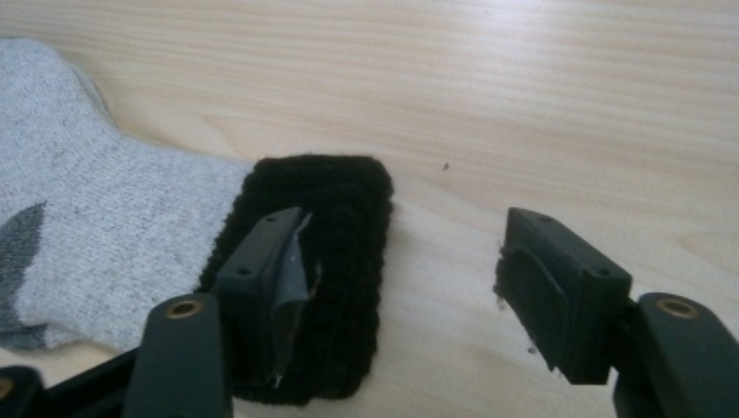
Find the depth of pixel [617, 74].
around 17.8 cm
What's the length of the vector from pixel [624, 267] to the black cuff at [340, 227]?
around 11.0 cm
Distance of pixel [647, 63] relative to pixel [100, 185]?
around 27.3 cm
How much distance lies between pixel [617, 74] and pixel [434, 338], point to point?
around 15.0 cm
Pixel [698, 321] from pixel [28, 307], distance?
around 23.4 cm
I need to know which of pixel [28, 307] and the black cuff at [340, 227] is farther from the camera.
pixel [28, 307]
